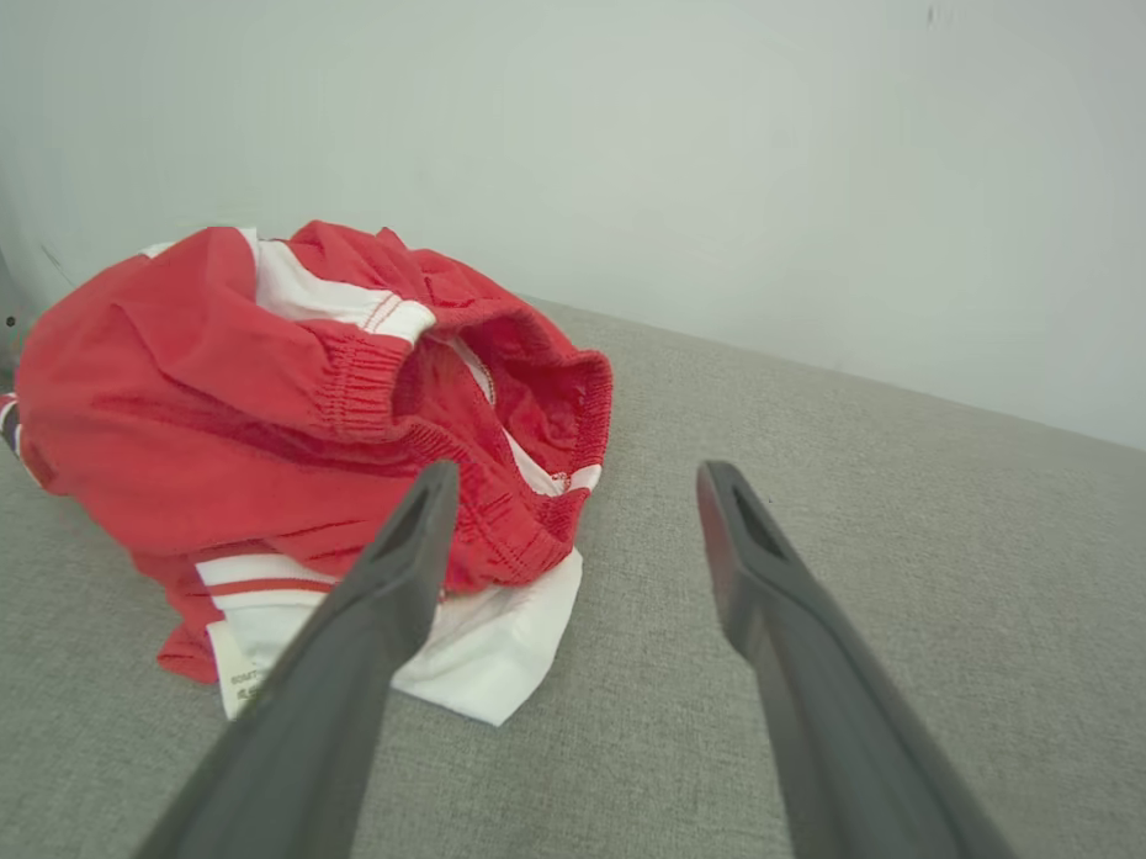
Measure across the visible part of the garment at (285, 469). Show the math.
Physical size ≈ 21.5 cm
Opposite edges: (23, 461), (599, 480)
Size in the image = sqrt((599 - 23)^2 + (480 - 461)^2) = 576 px
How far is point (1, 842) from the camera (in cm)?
14.7
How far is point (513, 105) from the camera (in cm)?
53.1
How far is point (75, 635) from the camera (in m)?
0.192
